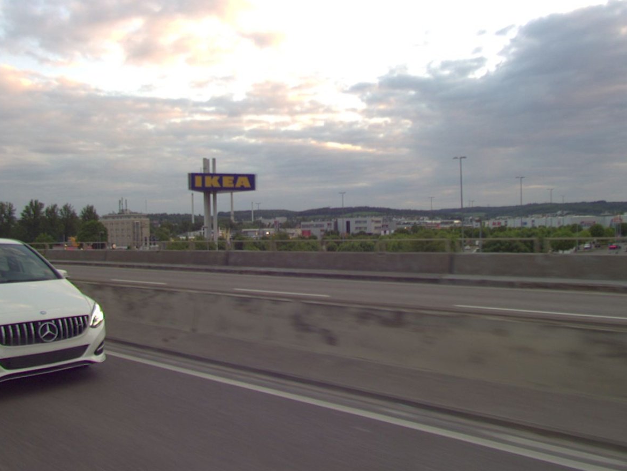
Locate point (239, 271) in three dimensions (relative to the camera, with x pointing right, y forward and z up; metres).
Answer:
(-2.75, 19.56, -1.31)

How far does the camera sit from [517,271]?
14.2 m

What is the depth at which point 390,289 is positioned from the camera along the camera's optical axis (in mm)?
13499

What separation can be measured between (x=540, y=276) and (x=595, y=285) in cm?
145

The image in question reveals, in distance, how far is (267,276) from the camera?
61.0 feet

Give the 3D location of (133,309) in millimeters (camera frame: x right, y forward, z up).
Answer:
(-2972, 8609, -1181)

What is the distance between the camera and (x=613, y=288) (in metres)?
12.2

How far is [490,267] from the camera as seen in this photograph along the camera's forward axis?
47.8 feet

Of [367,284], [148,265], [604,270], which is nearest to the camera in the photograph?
[604,270]

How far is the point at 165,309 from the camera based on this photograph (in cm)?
806

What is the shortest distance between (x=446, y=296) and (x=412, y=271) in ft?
14.1

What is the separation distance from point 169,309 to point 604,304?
7.57 m

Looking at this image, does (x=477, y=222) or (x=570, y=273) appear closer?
(x=570, y=273)

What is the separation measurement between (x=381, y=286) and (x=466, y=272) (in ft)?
8.03

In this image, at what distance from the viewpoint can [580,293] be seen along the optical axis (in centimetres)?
1184

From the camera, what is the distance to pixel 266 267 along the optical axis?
19.6 metres

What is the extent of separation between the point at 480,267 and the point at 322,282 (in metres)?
4.38

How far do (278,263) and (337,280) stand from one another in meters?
3.29

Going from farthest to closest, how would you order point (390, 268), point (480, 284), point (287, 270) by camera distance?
point (287, 270) > point (390, 268) > point (480, 284)

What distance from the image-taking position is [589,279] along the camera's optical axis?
1299 centimetres

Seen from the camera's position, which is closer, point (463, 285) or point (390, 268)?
point (463, 285)

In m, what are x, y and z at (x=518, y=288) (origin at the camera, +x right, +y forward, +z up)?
(4.97, 13.42, -1.24)

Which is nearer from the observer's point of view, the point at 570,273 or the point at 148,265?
the point at 570,273
